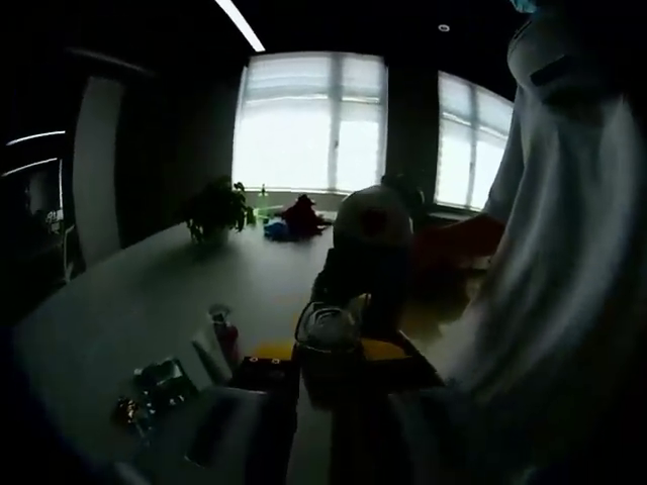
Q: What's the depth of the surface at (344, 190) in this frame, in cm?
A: 243.9cm
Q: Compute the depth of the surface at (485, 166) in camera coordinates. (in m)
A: 2.231m
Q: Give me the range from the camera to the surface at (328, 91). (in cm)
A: 206.4cm
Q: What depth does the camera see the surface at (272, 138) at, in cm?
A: 225.5cm
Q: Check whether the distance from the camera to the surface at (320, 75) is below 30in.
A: no
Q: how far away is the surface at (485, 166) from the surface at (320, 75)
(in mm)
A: 2470mm
